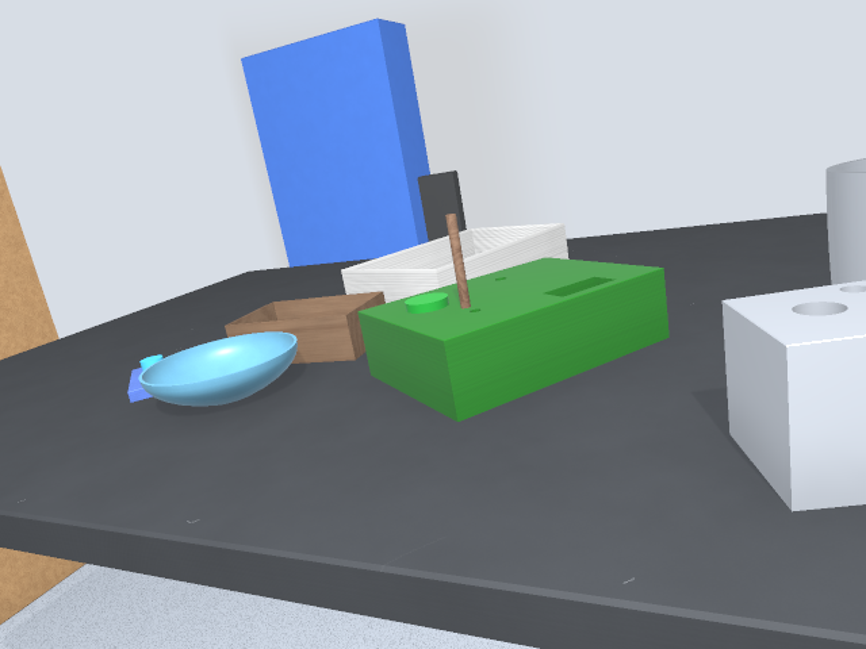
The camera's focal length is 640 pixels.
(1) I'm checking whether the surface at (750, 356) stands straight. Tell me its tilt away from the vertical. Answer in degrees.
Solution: 0
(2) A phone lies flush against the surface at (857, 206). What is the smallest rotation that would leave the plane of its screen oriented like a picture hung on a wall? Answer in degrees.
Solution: 1
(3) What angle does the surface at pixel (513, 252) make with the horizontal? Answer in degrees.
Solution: 90
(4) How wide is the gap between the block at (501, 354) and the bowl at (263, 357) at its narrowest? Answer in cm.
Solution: 6.1
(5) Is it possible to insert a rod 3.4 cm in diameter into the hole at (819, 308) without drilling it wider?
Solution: no
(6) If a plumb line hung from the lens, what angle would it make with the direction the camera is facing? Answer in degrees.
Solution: 75
